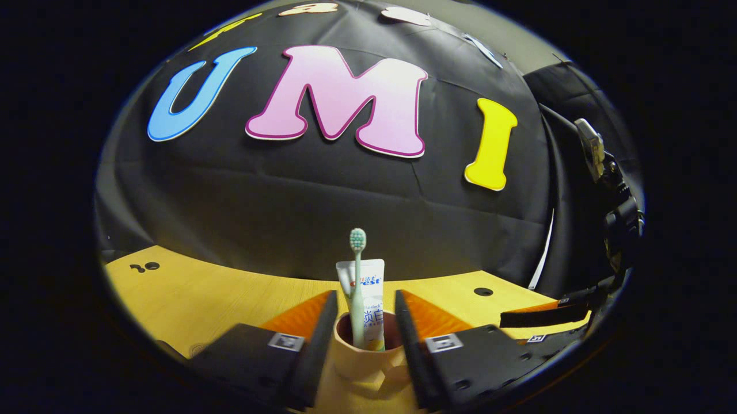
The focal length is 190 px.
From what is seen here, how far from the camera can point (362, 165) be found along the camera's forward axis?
35.2 centimetres

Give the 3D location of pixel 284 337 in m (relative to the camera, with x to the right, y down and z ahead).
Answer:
(-0.040, 0.068, 0.061)

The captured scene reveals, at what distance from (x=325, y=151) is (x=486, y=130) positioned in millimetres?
422

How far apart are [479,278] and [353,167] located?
49.2 cm

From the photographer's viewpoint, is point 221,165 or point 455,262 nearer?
point 221,165

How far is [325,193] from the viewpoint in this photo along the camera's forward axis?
13.68 inches

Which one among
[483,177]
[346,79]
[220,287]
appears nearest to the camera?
[220,287]

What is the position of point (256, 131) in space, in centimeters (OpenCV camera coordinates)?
(-21.0, -17.3, 27.2)

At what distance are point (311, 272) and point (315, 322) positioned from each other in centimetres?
31.9

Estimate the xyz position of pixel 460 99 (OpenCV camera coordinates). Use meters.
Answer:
(0.246, -0.336, 0.354)

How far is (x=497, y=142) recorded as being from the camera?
1.275 ft

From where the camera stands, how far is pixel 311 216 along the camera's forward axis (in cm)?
35.2

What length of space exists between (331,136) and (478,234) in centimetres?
46.1

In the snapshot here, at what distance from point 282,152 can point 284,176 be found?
5.3cm

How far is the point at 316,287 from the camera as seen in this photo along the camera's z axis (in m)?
0.352

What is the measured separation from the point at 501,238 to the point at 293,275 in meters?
0.602

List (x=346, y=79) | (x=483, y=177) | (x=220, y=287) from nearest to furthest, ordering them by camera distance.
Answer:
(x=220, y=287)
(x=346, y=79)
(x=483, y=177)

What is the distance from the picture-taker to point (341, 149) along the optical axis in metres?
0.333

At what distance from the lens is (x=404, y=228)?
40.3 centimetres

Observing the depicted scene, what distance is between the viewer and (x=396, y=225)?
0.399 m

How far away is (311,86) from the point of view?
27.7 cm

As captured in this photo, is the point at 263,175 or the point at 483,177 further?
the point at 483,177

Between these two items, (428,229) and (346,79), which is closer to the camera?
(346,79)
